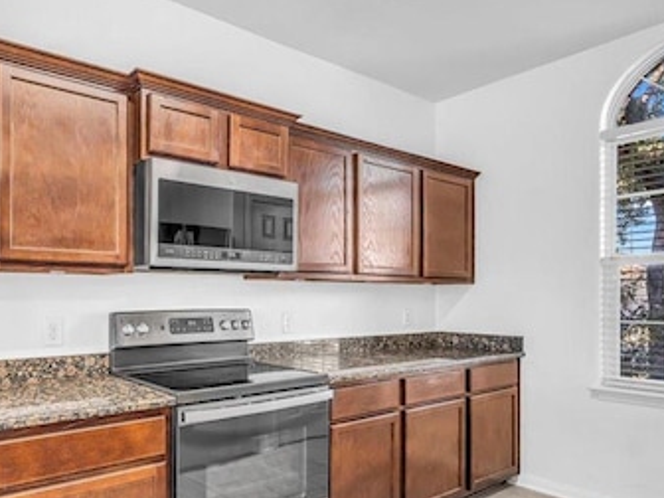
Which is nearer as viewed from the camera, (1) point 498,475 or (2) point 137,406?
(2) point 137,406

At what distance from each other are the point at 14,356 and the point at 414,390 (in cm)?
206

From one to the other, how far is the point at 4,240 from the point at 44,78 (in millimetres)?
655

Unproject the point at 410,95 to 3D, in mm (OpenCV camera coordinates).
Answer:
(559, -1151, 4462)

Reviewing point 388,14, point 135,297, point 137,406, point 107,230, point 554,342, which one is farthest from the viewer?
point 554,342

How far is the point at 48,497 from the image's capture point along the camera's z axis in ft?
5.27

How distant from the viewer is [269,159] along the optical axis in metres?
2.78

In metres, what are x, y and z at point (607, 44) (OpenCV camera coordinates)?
(1.64, -1.22, 3.78)

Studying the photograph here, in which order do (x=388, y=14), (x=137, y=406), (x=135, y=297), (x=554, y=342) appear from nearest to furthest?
(x=137, y=406) → (x=135, y=297) → (x=388, y=14) → (x=554, y=342)

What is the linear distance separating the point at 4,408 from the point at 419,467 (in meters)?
2.26

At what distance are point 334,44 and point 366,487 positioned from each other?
103 inches

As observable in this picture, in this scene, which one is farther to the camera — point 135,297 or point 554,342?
point 554,342

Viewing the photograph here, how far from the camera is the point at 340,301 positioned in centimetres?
371

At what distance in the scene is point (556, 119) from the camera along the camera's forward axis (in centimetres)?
397

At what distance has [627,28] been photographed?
3.60 m

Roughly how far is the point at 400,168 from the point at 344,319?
3.43ft

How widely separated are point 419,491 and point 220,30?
9.35 ft

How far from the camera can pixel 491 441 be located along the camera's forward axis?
3.64 m

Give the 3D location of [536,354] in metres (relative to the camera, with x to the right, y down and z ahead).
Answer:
(1.37, 0.74, 3.92)

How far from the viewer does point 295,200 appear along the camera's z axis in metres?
2.87

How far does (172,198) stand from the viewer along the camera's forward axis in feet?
7.64

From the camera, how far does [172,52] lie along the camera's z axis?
9.58ft

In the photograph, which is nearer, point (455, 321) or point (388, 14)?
point (388, 14)
